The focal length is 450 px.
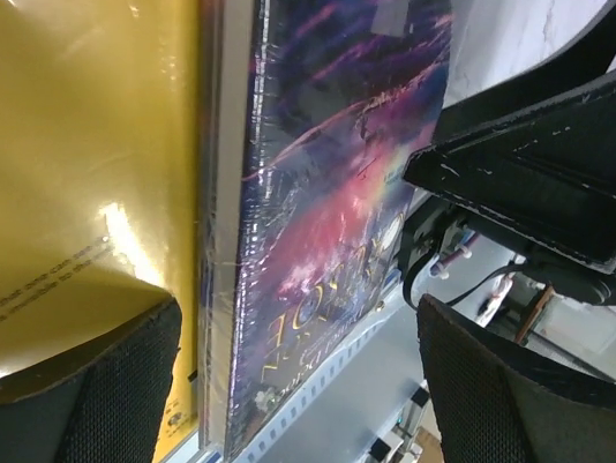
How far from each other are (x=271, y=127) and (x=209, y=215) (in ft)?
0.11

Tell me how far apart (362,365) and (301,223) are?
298 mm

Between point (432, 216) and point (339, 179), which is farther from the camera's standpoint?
point (432, 216)

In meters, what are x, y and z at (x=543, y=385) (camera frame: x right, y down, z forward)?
(0.039, 0.026, 0.075)

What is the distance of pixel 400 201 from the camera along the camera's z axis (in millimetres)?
230

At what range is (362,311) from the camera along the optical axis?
0.875 feet

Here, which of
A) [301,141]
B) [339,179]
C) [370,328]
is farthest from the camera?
[370,328]

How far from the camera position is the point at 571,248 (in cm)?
16.3

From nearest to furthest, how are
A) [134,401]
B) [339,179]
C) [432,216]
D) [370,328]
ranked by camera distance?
[134,401]
[339,179]
[432,216]
[370,328]

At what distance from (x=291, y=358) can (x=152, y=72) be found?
0.13 metres

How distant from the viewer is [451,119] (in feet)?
0.84

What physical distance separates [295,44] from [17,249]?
78 mm

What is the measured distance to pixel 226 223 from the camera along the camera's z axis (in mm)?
127

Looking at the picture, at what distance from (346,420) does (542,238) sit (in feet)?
1.22

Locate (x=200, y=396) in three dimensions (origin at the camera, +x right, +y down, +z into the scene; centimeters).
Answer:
(-4.3, 6.6, 17.7)

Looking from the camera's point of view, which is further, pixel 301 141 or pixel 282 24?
pixel 301 141

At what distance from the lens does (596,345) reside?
149.90 inches

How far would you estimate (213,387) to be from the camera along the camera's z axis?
0.552 feet

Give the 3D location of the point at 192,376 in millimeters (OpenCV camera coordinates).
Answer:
(-47, 59, 181)

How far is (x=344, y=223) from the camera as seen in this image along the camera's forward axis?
7.06 inches

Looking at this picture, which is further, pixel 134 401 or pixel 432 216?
pixel 432 216

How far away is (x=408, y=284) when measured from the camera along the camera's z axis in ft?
1.16

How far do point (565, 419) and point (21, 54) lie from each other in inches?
4.22
